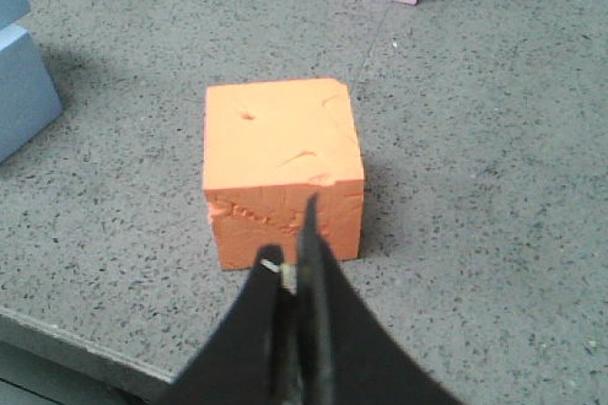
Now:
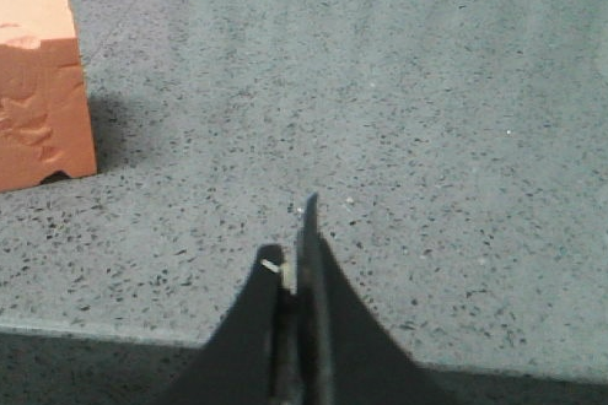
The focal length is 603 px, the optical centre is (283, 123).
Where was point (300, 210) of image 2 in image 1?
[541, 345]
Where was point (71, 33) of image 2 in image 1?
[359, 172]
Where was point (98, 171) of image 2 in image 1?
[358, 256]
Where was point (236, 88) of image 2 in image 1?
[483, 163]
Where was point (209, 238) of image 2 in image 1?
[455, 361]
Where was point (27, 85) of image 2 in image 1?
[318, 207]
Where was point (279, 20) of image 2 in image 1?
[532, 60]
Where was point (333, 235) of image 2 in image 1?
[572, 383]
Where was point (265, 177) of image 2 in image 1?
[509, 293]
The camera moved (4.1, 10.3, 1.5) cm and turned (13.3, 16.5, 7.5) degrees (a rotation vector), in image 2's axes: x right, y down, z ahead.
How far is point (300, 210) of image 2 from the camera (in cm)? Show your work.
Match in image 1: (541, 345)
Lens distortion: small
Corrected for the turn = (541, 345) rotated by (-13.3, -16.5, -7.5) degrees = (406, 466)
Shift in y = 466 - 210 = 256 px
Pixels from centre = 466 - 123 = 343 px
Depth = (focal length * move down - pixels from centre * move ahead) / shift = (603 * 10.3 - 343 * 1.5) / 256 = (6210.9 - 514.5) / 256 = 5696.4 / 256 = 22.3 cm
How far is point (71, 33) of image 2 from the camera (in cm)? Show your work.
Match in image 1: (359, 172)
Lens distortion: small
Corrected for the turn = (359, 172) rotated by (-13.3, -16.5, -7.5) degrees = (199, 320)
Shift in y = 320 - 33 = 287 px
Pixels from centre = 320 - 123 = 197 px
Depth = (focal length * move down - pixels from centre * move ahead) / shift = (603 * 10.3 - 197 * 1.5) / 287 = (6210.9 - 295.5) / 287 = 5915.4 / 287 = 20.6 cm
